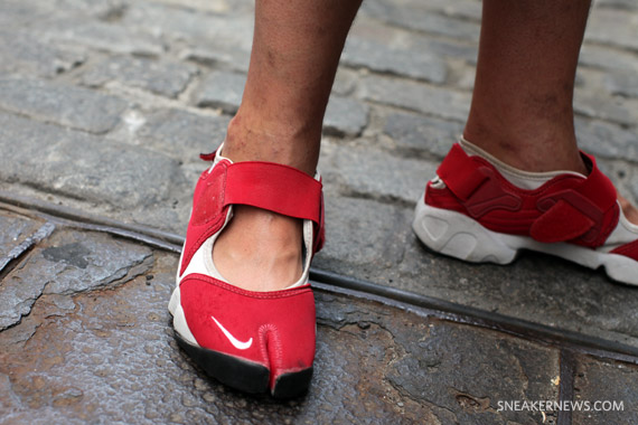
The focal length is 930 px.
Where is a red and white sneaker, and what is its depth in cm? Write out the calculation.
Location: (234, 311)
Endpoints: (247, 163), (250, 392)
Apparent span = √((250 - 247)² + (392 - 163)²) = 229 px
True span ≈ 17.0 cm
Distance = focal length · true span / apparent span = 930 · 17.0 / 229 = 69.0 cm
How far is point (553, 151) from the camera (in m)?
0.827
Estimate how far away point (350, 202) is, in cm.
94.5
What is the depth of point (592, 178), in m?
0.827
